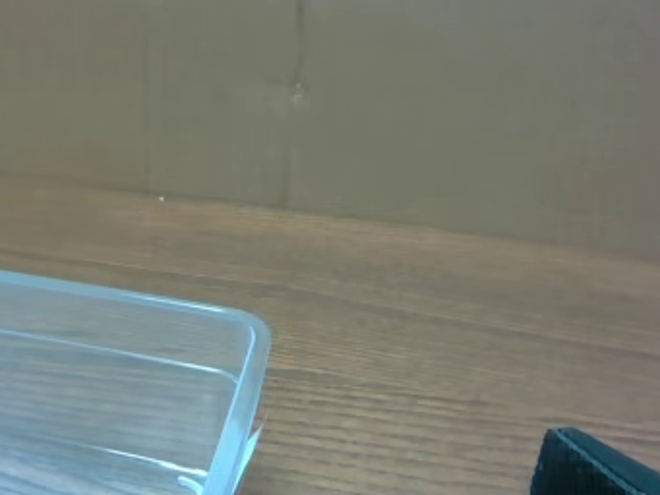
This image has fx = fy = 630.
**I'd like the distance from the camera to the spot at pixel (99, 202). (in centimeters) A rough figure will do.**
61 centimeters.

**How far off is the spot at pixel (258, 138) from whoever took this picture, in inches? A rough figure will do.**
24 inches.

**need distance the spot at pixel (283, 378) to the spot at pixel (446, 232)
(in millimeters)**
288 millimeters.

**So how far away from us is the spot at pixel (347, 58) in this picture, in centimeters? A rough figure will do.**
58 centimeters.

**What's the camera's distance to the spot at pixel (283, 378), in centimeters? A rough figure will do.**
41 centimeters.

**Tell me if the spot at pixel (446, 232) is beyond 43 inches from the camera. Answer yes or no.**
No.

